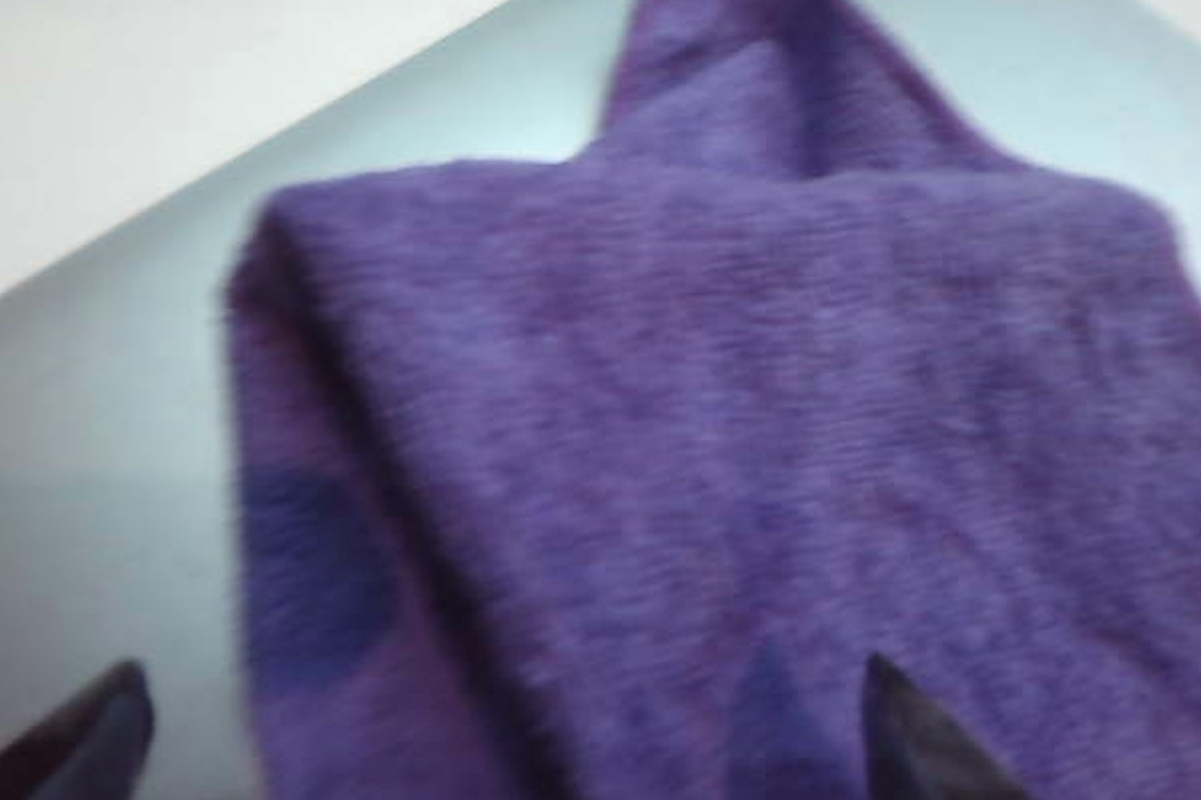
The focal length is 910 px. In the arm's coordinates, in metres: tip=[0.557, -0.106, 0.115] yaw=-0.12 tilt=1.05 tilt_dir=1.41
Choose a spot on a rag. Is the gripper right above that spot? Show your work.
Rag: at (734, 448)
Where the gripper would land: (500, 734)
Offset right in the image ≈ 0.030 m
Offset up in the image ≈ 0.035 m
Image right, in the arm's axes = (cos(yaw), sin(yaw)) = (cos(-0.12), sin(-0.12)) = (0.993, -0.120)
Image up, in the arm's axes = (-sin(yaw), cos(yaw)) = (0.120, 0.993)
Move = offset right * image right + offset up * image up = 0.030 * (0.993, -0.120) + 0.035 * (0.120, 0.993) = (0.034, 0.031) m
Goal = tip + move = (0.557, -0.106) + (0.034, 0.031) = (0.591, -0.075) m
Length of the move = sqrt(0.034^2 + 0.031^2) = 0.046 m
Lined up (within 0.02 m)? 0.046 >= 0.02, so no
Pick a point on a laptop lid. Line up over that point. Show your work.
Laptop lid: at (115, 426)
Where the gripper would land: (500, 734)
Offset right in the image ≈ -0.066 m
Offset up in the image ≈ 0.044 m
Image right, in the arm's axes = (cos(yaw), sin(yaw)) = (cos(-0.12), sin(-0.12)) = (0.993, -0.120)
Image up, in the arm's axes = (-sin(yaw), cos(yaw)) = (0.120, 0.993)
Move = offset right * image right + offset up * image up = -0.066 * (0.993, -0.120) + 0.044 * (0.120, 0.993) = (-0.060, 0.052) m
Goal = tip + move = (0.557, -0.106) + (-0.060, 0.052) = (0.497, -0.054) m
Length of the move = sqrt((-0.060)^2 + 0.052^2) = 0.079 m
Lined up to begin with (within 0.02 m)? 0.079 >= 0.02, so no
